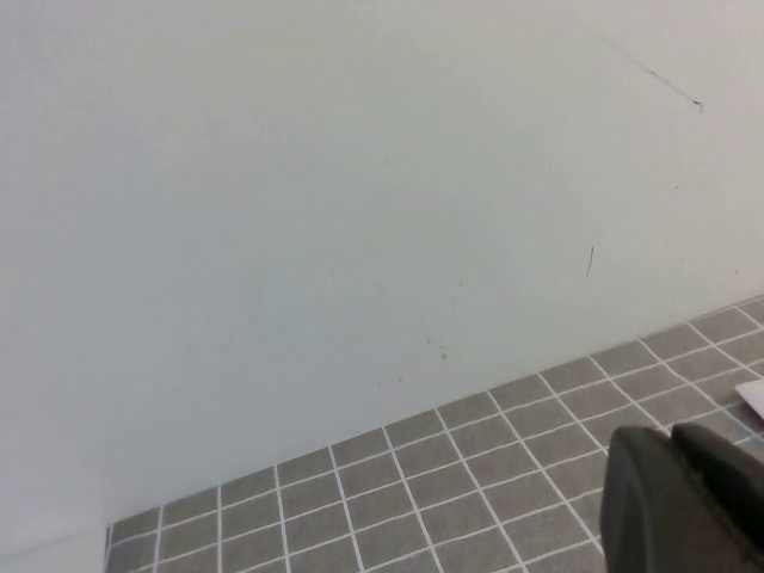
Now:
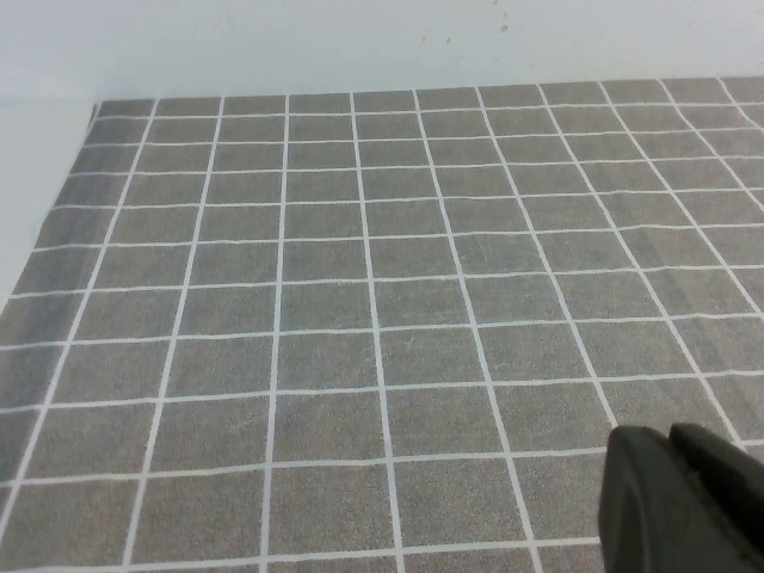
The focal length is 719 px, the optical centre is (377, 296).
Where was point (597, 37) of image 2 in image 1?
[523, 341]
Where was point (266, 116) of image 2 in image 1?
[260, 496]
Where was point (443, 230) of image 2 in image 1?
out of view
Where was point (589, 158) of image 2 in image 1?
[550, 460]
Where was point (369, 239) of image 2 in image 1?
out of view
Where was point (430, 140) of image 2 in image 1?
[409, 479]
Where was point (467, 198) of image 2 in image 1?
[455, 539]
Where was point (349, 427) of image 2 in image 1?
out of view
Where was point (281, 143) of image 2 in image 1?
[278, 524]
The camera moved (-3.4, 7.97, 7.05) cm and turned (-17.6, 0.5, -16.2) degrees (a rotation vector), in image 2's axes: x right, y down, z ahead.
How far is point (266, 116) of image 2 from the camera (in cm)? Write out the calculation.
Match in image 1: (260, 496)
Lens distortion: small
Corrected for the turn = (260, 496) rotated by (17.6, -0.5, 16.2) degrees = (238, 233)
Parallax in y = 233 − 116 = 117 px
Pixels from centre = 233 − 296 = -63 px
Depth = (focal length × move down − pixels from centre × move ahead) ÷ parallax = (719 × 7.97 − (-63) × 7.05) ÷ 117 = (5730.43 − (-444.15)) ÷ 117 = 6174.58 ÷ 117 = 52.8 cm
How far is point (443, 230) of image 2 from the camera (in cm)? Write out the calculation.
Match in image 1: out of view, so can't triangulate
Estimated depth ≈ 42.6 cm
